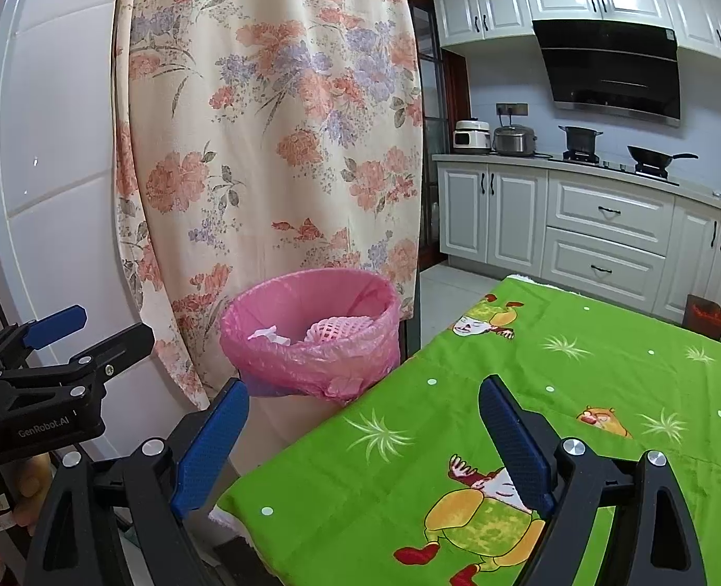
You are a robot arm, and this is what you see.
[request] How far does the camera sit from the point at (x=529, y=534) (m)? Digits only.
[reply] 0.177
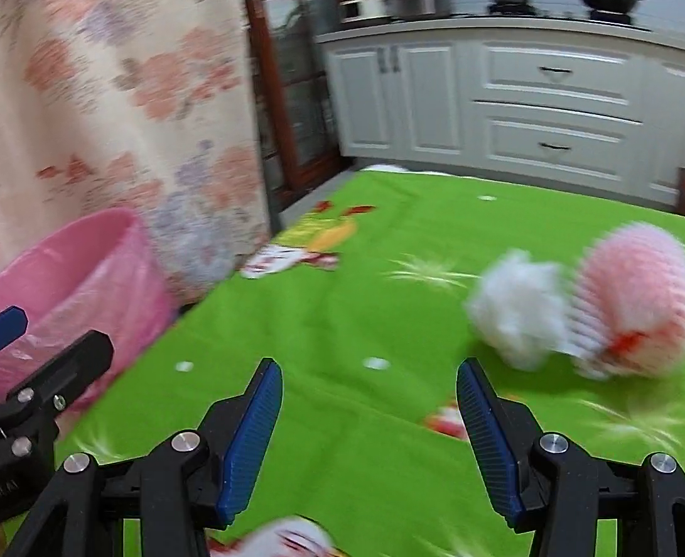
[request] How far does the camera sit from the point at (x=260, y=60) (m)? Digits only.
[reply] 1.669
